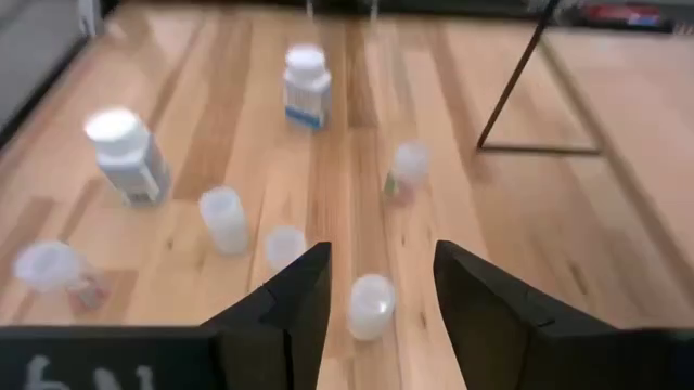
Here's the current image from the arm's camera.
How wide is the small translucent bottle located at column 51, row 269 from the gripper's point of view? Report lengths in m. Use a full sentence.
Side to side, the width of the small translucent bottle located at column 51, row 269 is about 0.032m.

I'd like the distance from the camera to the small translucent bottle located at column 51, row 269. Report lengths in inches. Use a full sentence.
The small translucent bottle located at column 51, row 269 is at a depth of 9.3in.

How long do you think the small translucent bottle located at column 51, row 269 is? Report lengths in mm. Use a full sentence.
The longest side of the small translucent bottle located at column 51, row 269 is approximately 67mm.

